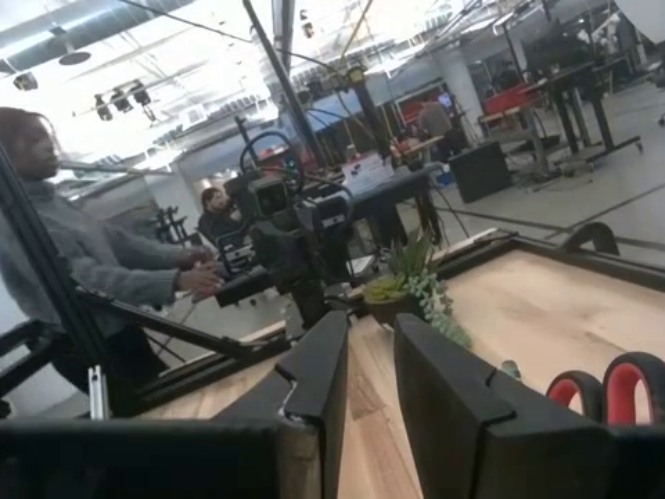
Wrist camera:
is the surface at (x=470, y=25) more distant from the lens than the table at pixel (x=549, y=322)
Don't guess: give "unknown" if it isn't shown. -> Yes
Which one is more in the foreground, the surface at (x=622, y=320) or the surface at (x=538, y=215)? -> The surface at (x=622, y=320)
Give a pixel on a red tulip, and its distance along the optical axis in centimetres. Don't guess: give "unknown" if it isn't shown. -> unknown
